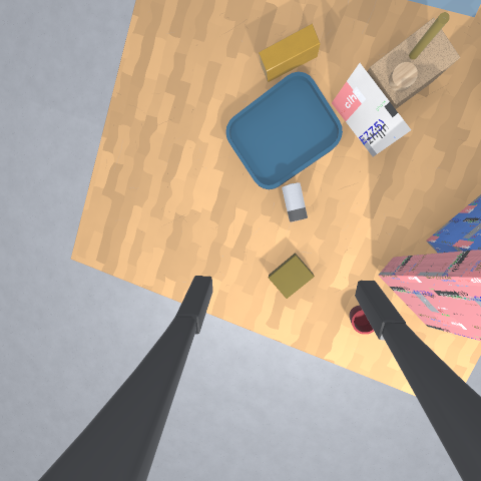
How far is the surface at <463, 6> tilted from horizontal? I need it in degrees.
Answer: 9 deg.
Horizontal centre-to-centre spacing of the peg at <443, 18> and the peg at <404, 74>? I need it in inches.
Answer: 1 inch.
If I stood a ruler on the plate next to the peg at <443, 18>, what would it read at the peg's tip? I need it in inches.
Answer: 2 inches.
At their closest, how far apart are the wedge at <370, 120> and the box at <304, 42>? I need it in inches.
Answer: 2 inches.
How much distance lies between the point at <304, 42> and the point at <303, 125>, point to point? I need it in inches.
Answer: 4 inches.
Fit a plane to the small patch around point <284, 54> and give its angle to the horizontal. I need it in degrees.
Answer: 2 deg.
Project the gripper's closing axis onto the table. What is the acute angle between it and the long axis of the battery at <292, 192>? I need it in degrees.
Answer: 75 deg.
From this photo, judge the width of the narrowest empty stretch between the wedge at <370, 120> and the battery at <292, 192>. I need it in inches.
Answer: 4 inches.
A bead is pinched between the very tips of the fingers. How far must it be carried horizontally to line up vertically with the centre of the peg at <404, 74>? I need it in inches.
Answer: 9 inches.
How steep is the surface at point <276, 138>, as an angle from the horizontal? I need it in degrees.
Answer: 0 deg.
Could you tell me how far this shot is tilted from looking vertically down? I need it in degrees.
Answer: 12 deg.
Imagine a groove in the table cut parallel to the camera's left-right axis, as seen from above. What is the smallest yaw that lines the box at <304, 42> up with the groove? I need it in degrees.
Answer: 24 deg.
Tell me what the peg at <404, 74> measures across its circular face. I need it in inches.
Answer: 1 inch.
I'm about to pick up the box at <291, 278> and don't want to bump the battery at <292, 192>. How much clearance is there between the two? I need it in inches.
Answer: 2 inches.
